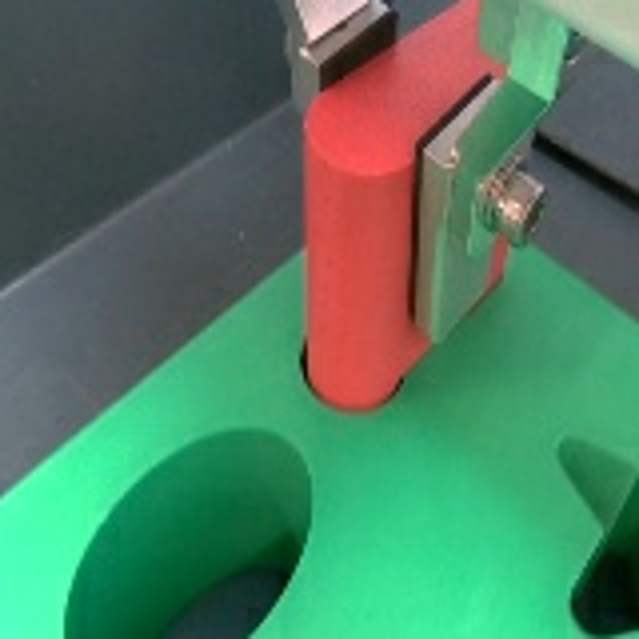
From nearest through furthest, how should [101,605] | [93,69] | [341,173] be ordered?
[341,173] → [101,605] → [93,69]

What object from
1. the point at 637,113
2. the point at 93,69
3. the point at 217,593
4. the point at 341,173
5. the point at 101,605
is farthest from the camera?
the point at 637,113

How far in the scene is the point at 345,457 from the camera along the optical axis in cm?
14.3

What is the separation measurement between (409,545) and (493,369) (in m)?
0.05

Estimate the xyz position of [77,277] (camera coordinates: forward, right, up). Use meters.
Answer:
(0.252, -0.094, 0.012)

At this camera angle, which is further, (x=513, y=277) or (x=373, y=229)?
(x=513, y=277)

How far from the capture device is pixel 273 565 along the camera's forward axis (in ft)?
0.59

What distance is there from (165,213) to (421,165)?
0.583ft

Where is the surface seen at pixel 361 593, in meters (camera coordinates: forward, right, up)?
(0.124, 0.009, -0.042)

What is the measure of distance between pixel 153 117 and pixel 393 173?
18.9cm

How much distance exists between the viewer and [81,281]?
25.0 cm

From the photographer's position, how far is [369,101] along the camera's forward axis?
12.5cm

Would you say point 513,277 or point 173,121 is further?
point 173,121

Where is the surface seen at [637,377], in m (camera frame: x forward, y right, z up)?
(0.158, 0.084, -0.011)

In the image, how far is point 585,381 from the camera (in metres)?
0.16

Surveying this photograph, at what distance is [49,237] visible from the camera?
0.842ft

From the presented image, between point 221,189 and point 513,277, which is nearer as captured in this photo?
point 513,277

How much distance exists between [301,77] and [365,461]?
0.06m

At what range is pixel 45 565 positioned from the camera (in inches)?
5.14

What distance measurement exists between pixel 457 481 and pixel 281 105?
218 millimetres

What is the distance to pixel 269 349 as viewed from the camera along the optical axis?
0.16m

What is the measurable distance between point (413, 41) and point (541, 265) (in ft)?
0.23

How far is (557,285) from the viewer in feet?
0.58
